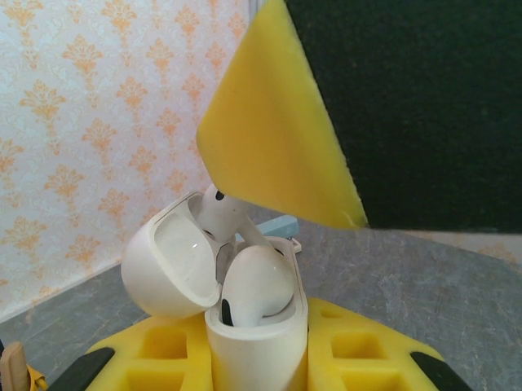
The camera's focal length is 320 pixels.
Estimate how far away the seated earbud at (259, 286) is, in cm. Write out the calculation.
Physical size ≈ 1.7 cm
Opposite edges: (223, 286), (294, 286)
Size in the image = 294 − 223 = 71 px
Distance from the camera = focal length × physical size ÷ size in the image = 320 × 1.7 ÷ 71 = 7.7 cm
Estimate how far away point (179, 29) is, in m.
0.62
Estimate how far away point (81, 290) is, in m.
0.51
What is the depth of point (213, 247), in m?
0.08
